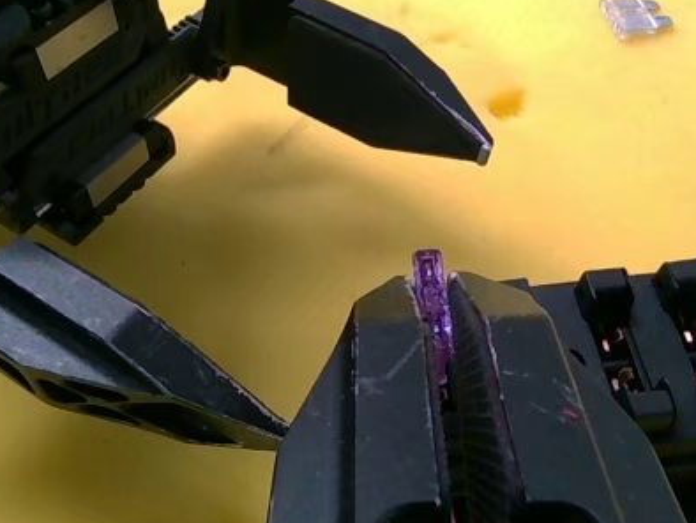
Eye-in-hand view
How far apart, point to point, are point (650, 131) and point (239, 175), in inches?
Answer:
4.5 in or so.
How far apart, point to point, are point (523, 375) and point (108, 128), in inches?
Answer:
4.7 in or so.
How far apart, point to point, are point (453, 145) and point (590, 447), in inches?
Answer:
3.8 in or so.
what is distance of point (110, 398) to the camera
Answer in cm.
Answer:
10.8 cm or so.
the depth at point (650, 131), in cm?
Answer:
Roughly 19.0 cm from the viewpoint.
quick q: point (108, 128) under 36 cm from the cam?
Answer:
Yes.
